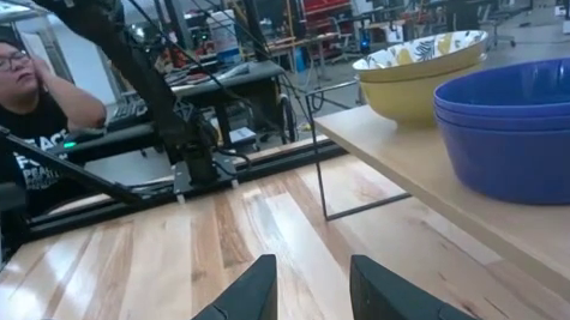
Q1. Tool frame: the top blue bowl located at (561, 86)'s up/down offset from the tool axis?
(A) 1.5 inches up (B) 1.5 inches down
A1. (A)

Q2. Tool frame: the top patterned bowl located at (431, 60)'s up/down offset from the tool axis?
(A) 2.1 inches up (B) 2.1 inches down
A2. (A)

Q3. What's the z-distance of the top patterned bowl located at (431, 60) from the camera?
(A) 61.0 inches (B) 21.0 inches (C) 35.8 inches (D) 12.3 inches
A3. (D)

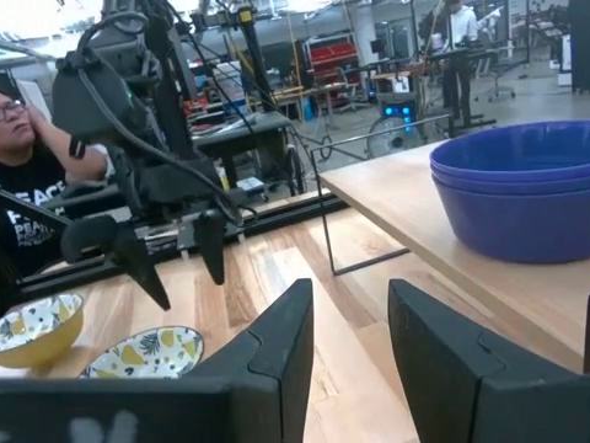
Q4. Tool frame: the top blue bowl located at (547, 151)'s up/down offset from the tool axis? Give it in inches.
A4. 0.2 inches up

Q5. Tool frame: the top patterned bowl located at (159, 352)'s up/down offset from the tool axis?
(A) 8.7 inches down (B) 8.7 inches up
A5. (A)

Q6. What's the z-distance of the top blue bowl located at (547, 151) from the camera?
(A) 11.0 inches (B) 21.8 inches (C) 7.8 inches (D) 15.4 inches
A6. (A)

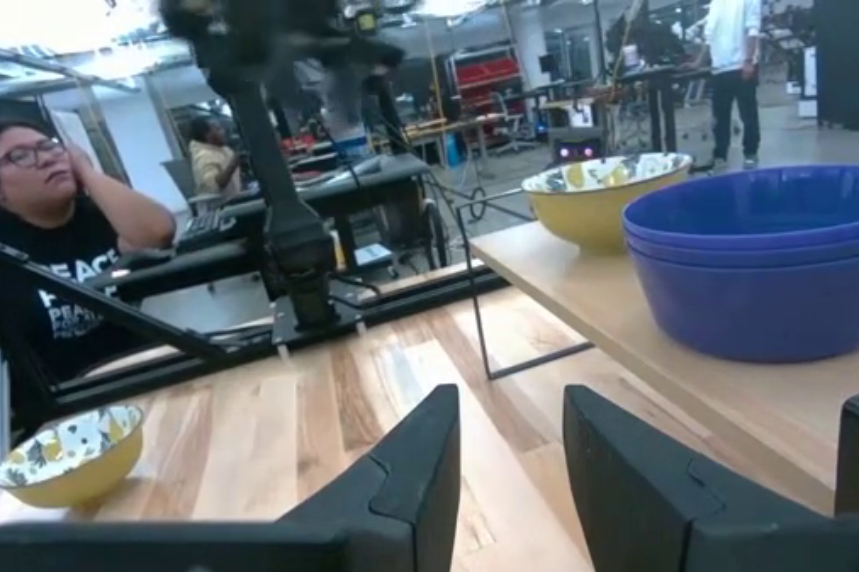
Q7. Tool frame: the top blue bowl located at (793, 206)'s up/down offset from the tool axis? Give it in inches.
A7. 0.3 inches up

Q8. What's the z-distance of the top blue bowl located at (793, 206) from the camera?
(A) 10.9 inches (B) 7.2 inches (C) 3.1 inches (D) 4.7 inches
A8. (A)

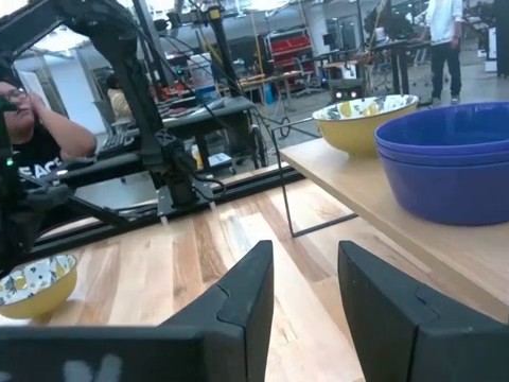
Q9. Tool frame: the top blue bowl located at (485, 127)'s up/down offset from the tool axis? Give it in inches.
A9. 0.4 inches up

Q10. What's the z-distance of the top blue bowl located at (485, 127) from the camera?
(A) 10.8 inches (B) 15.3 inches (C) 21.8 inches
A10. (A)

